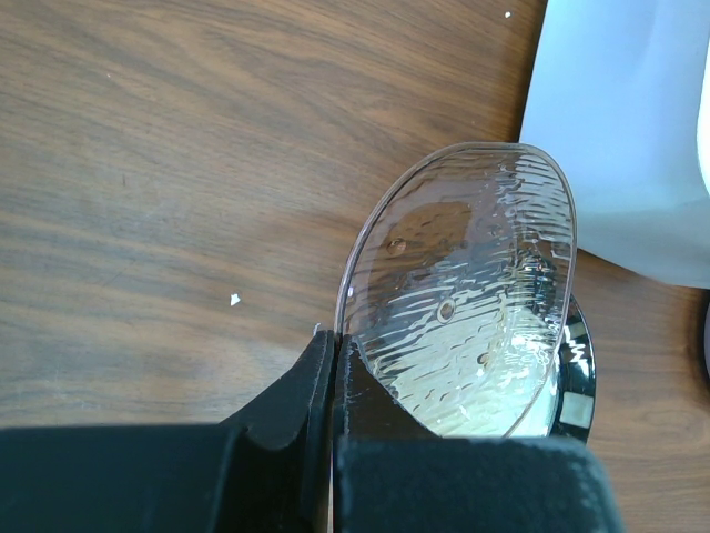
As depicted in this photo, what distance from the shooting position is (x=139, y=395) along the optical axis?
0.813ft

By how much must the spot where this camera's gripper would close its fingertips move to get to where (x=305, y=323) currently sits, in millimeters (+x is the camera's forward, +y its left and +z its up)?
(140, 30, -11)

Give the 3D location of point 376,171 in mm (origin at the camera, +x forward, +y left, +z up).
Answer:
(311, -10, 71)

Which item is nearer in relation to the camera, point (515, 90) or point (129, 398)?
point (129, 398)

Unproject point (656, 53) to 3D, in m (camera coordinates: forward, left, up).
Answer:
(0.220, -0.151, 0.111)

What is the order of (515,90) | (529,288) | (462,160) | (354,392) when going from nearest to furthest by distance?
1. (354,392)
2. (462,160)
3. (529,288)
4. (515,90)

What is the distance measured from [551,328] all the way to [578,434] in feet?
0.627

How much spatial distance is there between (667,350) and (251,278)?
430 millimetres

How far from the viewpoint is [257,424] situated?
7.5cm

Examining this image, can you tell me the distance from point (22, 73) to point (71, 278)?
111 millimetres

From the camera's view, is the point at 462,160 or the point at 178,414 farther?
the point at 178,414

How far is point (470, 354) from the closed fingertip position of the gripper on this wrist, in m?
0.066

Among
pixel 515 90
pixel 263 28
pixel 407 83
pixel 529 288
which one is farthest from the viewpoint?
pixel 515 90

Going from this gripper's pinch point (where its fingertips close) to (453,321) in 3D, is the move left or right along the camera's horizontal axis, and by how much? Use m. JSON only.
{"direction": "right", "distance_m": 0.045}

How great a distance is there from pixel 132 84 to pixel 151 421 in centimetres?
19.6

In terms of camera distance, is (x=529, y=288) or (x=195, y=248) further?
(x=195, y=248)

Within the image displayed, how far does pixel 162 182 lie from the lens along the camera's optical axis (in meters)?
0.254

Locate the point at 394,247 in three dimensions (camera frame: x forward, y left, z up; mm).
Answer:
(152, -11, 8)

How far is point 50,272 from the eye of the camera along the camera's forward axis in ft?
0.759

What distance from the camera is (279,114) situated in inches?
11.14

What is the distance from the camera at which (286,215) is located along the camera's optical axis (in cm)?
28.4

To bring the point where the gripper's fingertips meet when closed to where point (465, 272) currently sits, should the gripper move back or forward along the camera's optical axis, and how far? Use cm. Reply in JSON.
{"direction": "forward", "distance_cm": 2.9}

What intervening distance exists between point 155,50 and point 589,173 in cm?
26.6

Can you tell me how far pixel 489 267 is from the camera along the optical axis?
0.186 m

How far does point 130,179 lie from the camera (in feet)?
0.812

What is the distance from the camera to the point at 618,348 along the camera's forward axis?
0.414 m

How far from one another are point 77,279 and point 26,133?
8.1 cm
